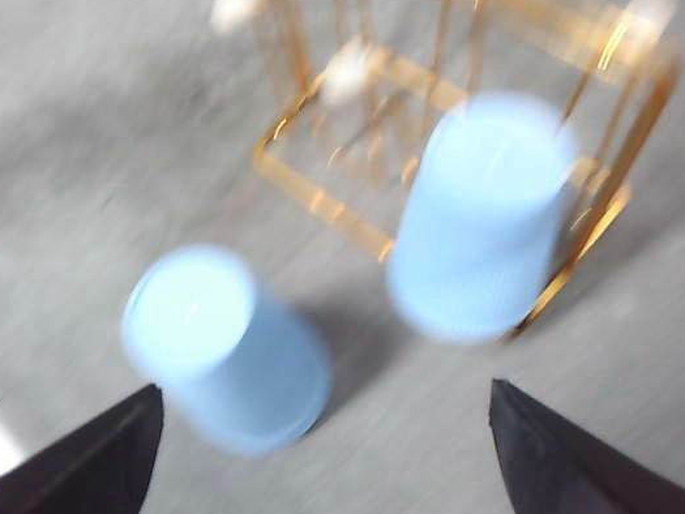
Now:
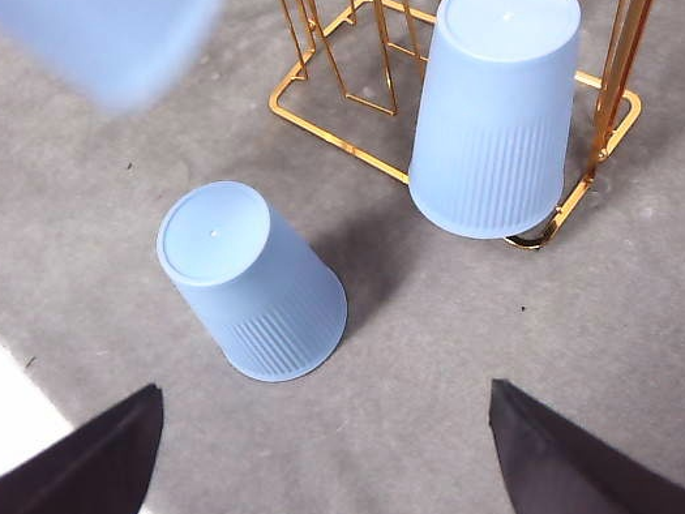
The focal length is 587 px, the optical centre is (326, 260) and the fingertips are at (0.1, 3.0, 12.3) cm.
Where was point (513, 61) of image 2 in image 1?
[501, 203]
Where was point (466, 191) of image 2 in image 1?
[447, 299]
